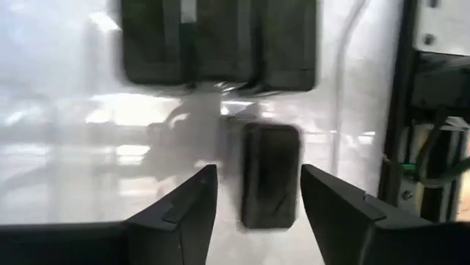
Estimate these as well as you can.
Measure how far the black boxy spice container at pixel [270, 173] is from the gripper's fingertips. Report lengths in centimeters. Roughly is fine. Leave out the unit.
=> 1
